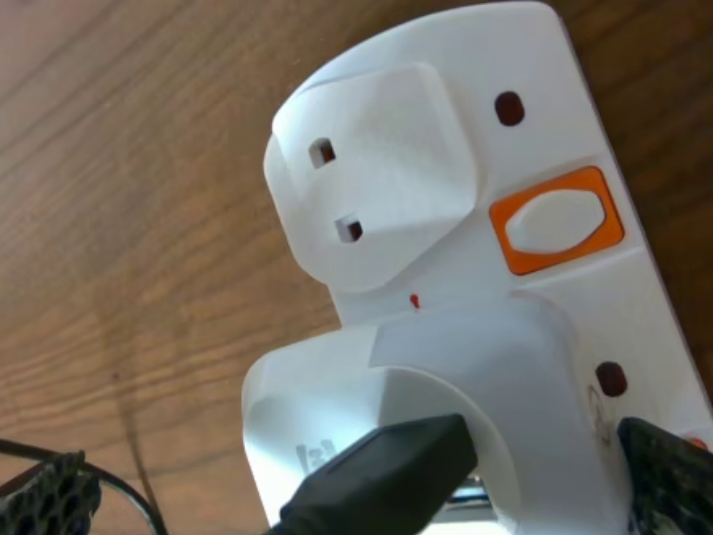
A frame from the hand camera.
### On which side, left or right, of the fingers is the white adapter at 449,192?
right

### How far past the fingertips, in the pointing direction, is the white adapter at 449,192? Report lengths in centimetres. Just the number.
3

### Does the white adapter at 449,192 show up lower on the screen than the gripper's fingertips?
no

